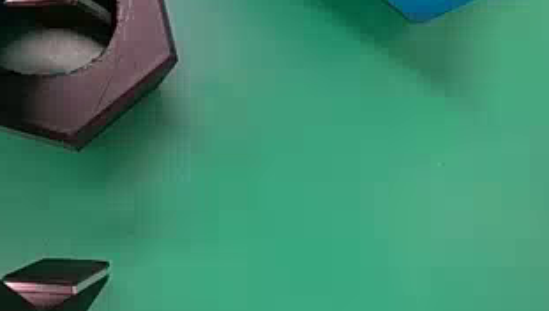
Please verify whether the lens is less than 7 inches from the black nut at (x=140, y=48). Format: JSON
=> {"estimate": true}
What's the spatial distance between the black nut at (x=140, y=48) and the spot at (x=193, y=117) (inches)? Format: JSON
=> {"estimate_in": 2.6}
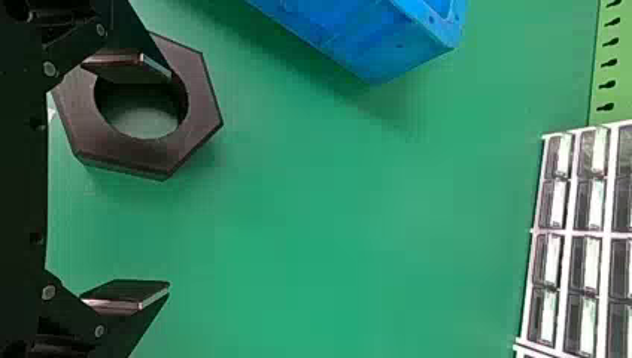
Please verify whether the lens is less than 20 inches from the nut at (x=201, y=96). Format: JSON
=> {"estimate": true}
What's the spatial distance between the spot at (x=570, y=176) and the nut at (x=201, y=96) (inches)? Format: JSON
=> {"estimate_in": 20.5}
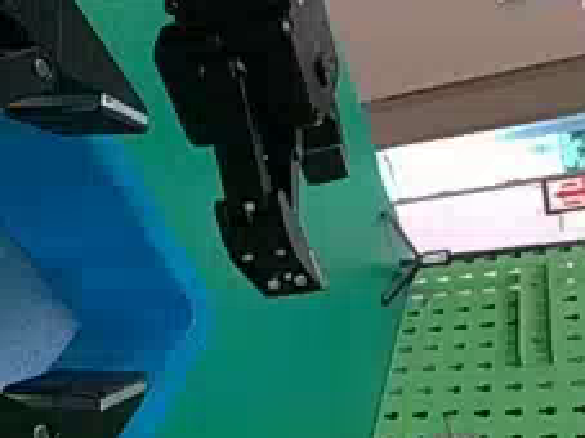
Please verify whether the lens is less than 8 inches from the blue bin at (x=137, y=240). Format: JSON
=> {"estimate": false}
What's the spatial distance between the spot at (x=467, y=240) and the blue bin at (x=137, y=240) (inches)? Format: JSON
=> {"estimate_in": 54.9}
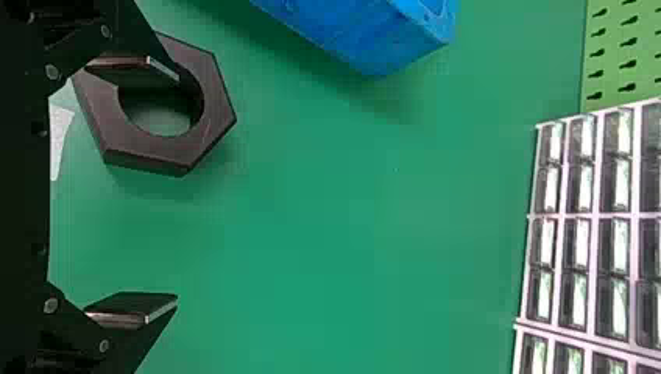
Please verify whether the lens is less than 5 inches from the nut at (x=211, y=117). Format: JSON
=> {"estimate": false}
What's the spatial distance between the spot at (x=158, y=271) and the spot at (x=370, y=78) (inches)? Format: JSON
=> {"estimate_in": 11.2}
